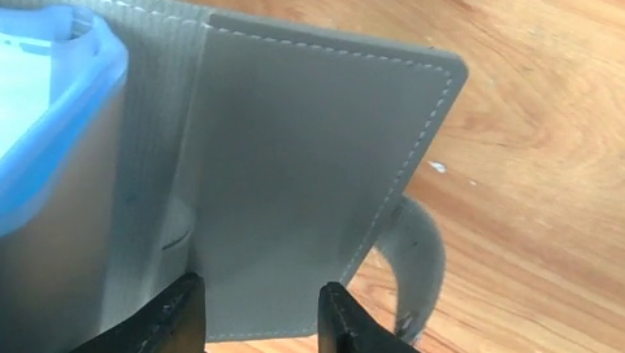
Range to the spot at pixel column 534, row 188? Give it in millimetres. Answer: Roughly 232 mm from the viewpoint.
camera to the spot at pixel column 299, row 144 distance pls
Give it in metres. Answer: 0.123 m, roughly.
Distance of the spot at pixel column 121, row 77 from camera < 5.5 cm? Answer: no
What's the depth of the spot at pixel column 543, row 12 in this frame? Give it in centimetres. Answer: It's roughly 22.4 cm from the lens.
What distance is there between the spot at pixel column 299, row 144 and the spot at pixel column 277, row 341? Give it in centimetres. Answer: 17.2 cm or so.
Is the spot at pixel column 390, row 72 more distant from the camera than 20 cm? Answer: no
